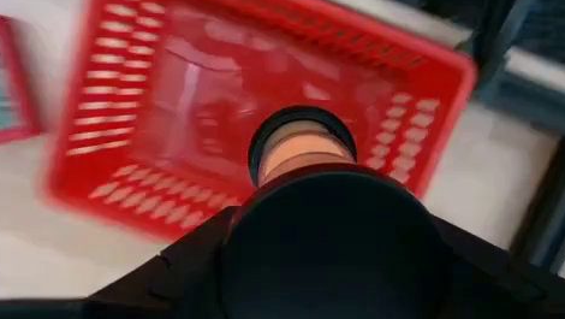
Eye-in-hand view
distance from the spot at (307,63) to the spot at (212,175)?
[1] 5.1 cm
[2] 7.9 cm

2

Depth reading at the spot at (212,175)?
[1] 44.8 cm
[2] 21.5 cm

2

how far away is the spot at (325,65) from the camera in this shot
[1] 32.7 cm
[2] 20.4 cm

2

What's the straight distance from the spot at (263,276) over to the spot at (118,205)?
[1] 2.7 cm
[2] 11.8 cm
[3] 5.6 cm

2

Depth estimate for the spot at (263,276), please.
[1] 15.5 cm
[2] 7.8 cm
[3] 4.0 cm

2

